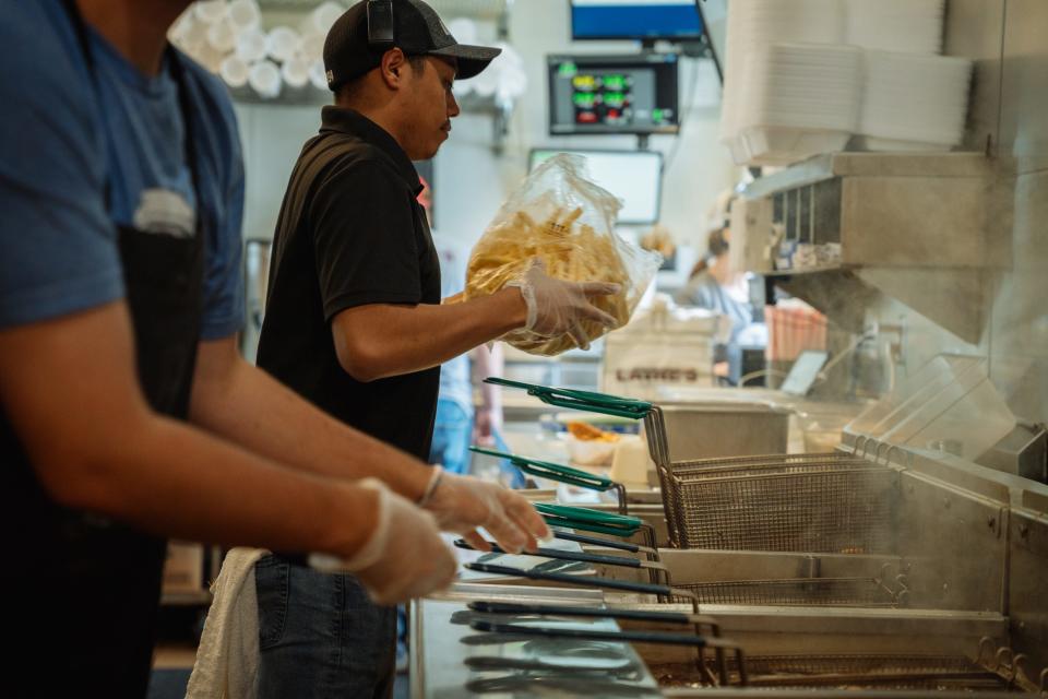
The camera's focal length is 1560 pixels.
true length of the overhead monitor at (614, 94): 0.4 meters
the clear plastic glove at (396, 553) depth (from camera): 1.3 meters
the overhead monitor at (614, 94) distance from viewpoint: 5.0 meters
